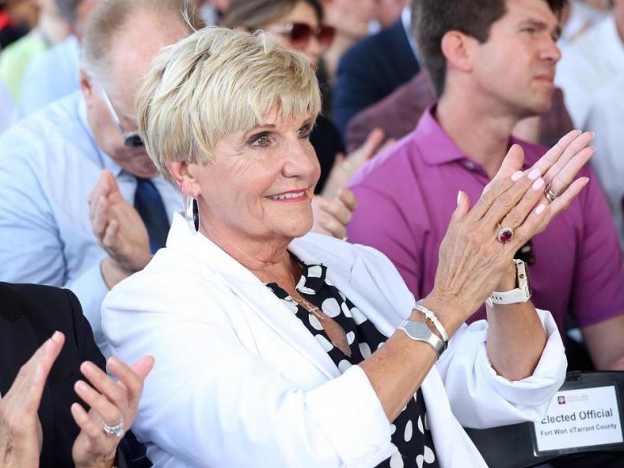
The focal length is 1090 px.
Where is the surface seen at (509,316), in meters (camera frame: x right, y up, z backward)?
(0.39, -0.16, -2.16)

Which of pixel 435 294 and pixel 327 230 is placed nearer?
pixel 435 294

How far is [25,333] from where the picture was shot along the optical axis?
1.94 meters

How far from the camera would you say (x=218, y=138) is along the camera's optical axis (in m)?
2.06

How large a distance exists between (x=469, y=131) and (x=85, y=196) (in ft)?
3.64

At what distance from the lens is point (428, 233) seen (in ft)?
9.68

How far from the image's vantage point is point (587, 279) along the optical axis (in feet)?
10.1

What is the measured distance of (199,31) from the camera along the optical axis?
214 cm

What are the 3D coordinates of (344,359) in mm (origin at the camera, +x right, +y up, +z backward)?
(61, -238, -2075)

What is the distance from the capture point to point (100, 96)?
2939mm

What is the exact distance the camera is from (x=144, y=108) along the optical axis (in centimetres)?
213

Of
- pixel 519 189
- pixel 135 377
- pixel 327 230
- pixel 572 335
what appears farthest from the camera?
pixel 572 335

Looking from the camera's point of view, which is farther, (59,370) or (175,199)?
(175,199)

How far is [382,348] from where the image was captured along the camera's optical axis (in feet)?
6.31

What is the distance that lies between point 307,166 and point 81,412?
0.69 m

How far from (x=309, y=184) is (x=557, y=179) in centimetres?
48

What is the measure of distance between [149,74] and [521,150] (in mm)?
733

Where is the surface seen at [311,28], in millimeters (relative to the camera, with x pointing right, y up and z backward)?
(-1, 764, -4050)

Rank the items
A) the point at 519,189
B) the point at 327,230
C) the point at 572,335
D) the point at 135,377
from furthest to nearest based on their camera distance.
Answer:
the point at 572,335, the point at 327,230, the point at 519,189, the point at 135,377

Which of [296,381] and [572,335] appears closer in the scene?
[296,381]

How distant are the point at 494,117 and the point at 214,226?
1.26 m

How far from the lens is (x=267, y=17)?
3974 mm

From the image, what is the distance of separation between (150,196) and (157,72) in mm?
933
